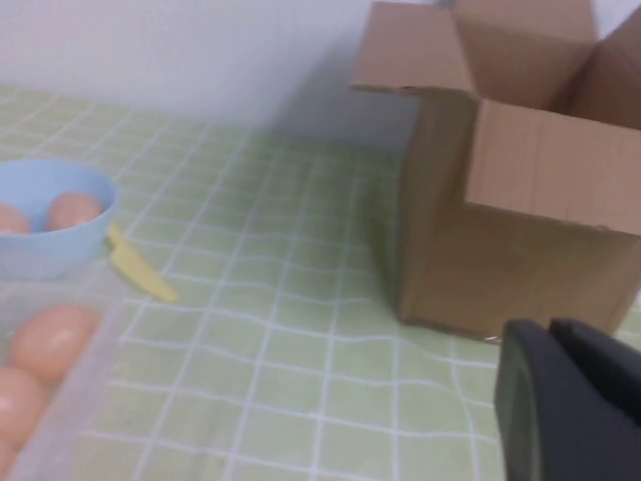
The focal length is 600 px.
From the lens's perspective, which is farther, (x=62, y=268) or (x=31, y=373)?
(x=62, y=268)

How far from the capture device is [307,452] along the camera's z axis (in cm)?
35.5

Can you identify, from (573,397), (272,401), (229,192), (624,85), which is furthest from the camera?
(229,192)

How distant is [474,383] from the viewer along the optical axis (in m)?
0.425

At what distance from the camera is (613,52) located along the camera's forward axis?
55.6cm

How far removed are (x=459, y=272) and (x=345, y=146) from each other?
347mm

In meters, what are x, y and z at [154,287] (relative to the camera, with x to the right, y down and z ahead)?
(-0.121, 0.031, 0.464)

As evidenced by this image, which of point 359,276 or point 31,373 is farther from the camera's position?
point 359,276

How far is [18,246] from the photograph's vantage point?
16.63 inches

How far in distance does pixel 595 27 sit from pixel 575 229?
310mm

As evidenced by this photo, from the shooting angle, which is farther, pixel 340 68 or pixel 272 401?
pixel 340 68

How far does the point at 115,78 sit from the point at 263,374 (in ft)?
1.599

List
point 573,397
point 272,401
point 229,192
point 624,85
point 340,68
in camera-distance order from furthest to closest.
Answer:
point 340,68 → point 229,192 → point 624,85 → point 272,401 → point 573,397

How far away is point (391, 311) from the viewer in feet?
1.569

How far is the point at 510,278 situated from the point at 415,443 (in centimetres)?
14.0

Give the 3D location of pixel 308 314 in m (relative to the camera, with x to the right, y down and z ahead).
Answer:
(-0.003, 0.051, 0.463)

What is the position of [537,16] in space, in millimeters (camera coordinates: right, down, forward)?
(224, -230, 608)

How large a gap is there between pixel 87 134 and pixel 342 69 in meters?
0.294

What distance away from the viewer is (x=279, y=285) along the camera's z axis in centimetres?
49.0

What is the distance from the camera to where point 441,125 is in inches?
18.64

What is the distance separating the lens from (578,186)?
35.6cm

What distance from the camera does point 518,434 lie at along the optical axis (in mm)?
104

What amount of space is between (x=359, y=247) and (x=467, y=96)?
7.97 inches
